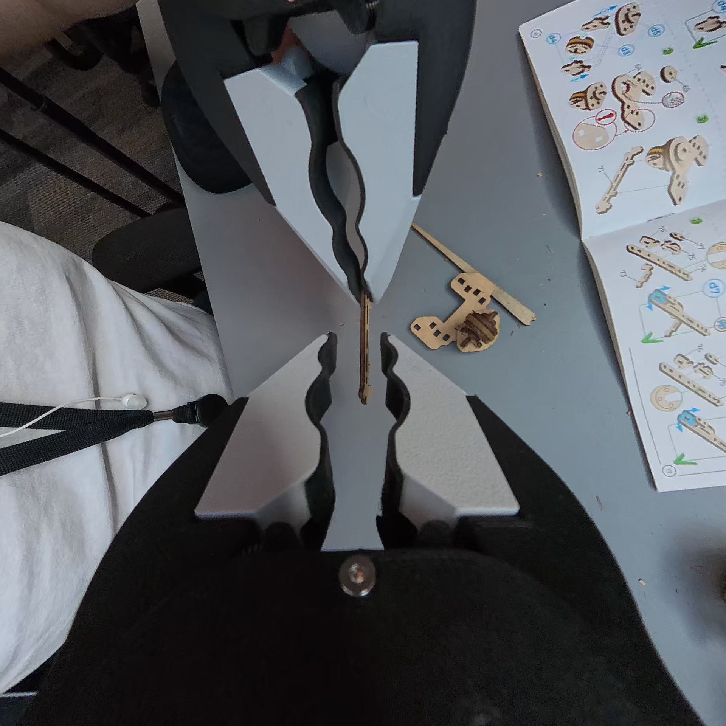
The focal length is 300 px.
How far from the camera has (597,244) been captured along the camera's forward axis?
185 millimetres

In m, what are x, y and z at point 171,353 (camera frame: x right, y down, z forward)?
(-0.179, -0.009, 0.283)

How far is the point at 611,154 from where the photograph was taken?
0.178 metres

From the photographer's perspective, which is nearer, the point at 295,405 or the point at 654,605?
the point at 295,405

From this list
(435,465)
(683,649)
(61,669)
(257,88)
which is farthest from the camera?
(683,649)

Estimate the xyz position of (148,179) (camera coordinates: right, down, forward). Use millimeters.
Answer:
(-508, -436, 721)

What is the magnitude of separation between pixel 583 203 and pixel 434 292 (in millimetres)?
99

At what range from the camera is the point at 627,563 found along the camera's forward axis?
176 millimetres

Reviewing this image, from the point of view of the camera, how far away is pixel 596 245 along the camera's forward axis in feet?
0.608

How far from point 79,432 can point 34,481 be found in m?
0.033

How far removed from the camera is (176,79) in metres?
0.254

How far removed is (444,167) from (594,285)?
0.127m

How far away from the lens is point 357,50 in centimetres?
10.6

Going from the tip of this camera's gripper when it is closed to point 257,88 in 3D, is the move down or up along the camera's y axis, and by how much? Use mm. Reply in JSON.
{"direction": "up", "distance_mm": 76}

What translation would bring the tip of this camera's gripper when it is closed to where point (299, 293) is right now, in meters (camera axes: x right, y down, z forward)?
(-0.048, -0.041, 0.084)

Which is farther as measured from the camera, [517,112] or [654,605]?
[517,112]

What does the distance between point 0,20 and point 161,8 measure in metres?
0.257

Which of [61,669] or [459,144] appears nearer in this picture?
[61,669]

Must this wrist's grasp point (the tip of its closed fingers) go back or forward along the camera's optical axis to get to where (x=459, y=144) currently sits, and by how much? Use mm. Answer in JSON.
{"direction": "forward", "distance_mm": 58}

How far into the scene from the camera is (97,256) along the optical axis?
1.410 ft

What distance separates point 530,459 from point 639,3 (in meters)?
0.294

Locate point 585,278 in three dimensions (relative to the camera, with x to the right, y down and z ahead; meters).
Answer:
(0.138, -0.053, 0.189)

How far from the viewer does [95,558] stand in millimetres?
206

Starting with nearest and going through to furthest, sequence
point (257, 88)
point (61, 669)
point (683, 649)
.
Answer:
point (61, 669)
point (257, 88)
point (683, 649)

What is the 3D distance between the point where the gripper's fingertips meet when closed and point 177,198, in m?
0.930

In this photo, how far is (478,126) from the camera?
209 mm

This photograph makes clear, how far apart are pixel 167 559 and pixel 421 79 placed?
133 mm
